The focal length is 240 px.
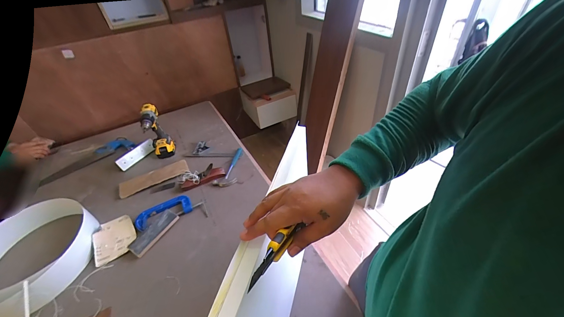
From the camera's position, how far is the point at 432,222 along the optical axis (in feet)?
0.801

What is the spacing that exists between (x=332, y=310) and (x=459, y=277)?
0.556 meters

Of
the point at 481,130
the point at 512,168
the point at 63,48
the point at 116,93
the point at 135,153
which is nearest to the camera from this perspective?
the point at 512,168

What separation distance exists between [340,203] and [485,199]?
14.4 centimetres

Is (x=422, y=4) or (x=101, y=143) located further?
(x=101, y=143)

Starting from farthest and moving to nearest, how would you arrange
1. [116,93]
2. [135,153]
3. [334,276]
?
[116,93]
[135,153]
[334,276]

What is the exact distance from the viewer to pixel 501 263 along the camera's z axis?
16.8 centimetres

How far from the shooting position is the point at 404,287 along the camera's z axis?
26.2 cm

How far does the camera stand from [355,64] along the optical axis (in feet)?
3.372

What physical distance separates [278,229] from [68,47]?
6.004ft

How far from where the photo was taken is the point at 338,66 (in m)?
1.060

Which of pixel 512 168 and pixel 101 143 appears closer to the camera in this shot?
pixel 512 168

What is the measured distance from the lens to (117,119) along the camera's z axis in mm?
1660

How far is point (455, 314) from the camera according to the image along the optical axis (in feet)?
0.652

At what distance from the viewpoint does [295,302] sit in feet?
2.187

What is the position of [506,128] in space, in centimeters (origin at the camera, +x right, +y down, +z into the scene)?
(17.7, -2.4, 18.7)

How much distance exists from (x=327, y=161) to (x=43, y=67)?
180.3cm

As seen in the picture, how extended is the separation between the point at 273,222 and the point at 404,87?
99.0cm

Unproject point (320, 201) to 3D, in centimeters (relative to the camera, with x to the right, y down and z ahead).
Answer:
(4.7, 5.4, 29.5)

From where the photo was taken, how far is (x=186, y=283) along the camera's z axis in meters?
0.725

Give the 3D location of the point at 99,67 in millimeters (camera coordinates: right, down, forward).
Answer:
(-1155, -580, 1509)

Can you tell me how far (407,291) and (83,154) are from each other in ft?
5.132
